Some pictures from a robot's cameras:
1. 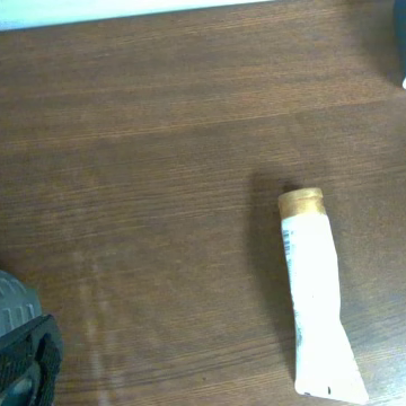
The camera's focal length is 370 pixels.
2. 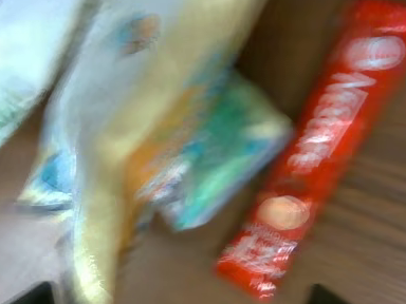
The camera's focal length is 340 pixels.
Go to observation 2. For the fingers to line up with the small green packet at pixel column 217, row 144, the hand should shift two centimetres right.
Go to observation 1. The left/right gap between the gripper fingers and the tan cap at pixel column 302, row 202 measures six centimetres right.
